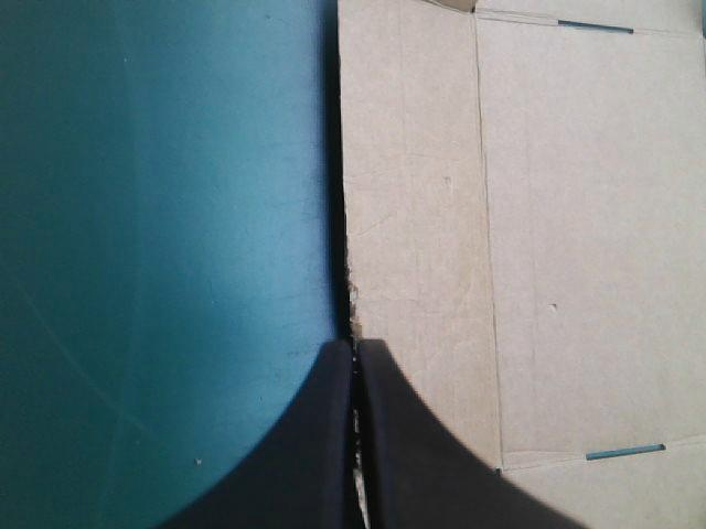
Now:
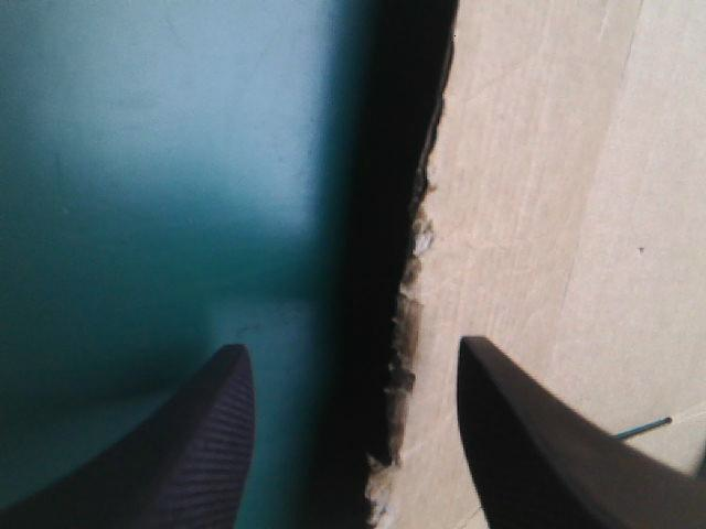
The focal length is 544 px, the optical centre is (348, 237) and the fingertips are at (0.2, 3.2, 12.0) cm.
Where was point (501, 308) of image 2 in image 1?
[421, 331]
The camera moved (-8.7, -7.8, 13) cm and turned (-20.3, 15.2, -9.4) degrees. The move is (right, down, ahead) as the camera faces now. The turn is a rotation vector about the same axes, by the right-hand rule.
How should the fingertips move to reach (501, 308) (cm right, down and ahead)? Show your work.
Match in image 1: (421, 331)
Lens distortion: small
Without the rotation = (421, 331) rotated by (20.3, -15.2, 9.4) degrees = (275, 135)
Shift in x = 275 - 501 = -226 px
Pixels from centre = 275 - 348 = -73 px
Depth = (focal length * move right - pixels from centre * move ahead) / shift = (544 * (-8.7) - (-73) * 13) / (-226) = (-4732.8 - (-949)) / (-226) = -3783.8 / (-226) = 16.7 cm
Right of the camera = (x - centre x) * depth / focal length = (501 - 348) * 16.7 / 544 = 4.7 cm
Down from the camera = (y - centre y) * depth / focal length = (308 - 237) * 16.7 / 544 = 2.2 cm
Offset = (right, down, depth) - fingertips = (4.7, 2.2, 16.7) - (0.2, 3.2, 12.0) = (4.5, -1.0, 4.7) cm
Between the fingers? no
